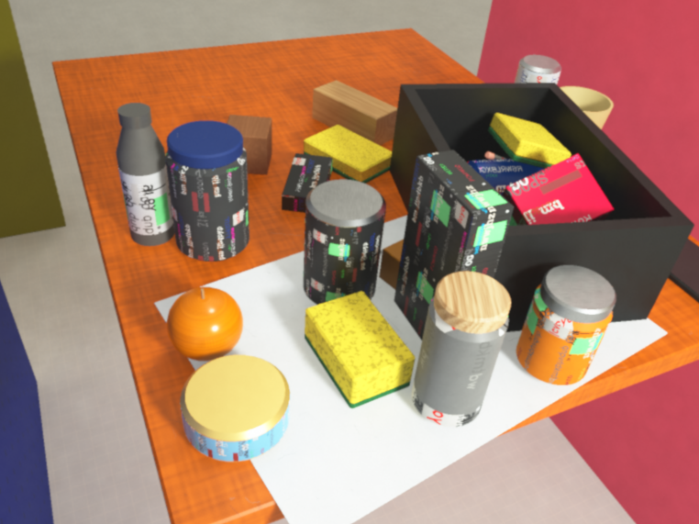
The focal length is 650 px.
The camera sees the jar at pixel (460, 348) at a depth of 0.472 m.
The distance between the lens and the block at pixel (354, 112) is 0.879 m.
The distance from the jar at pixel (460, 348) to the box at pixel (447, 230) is 0.103 m.
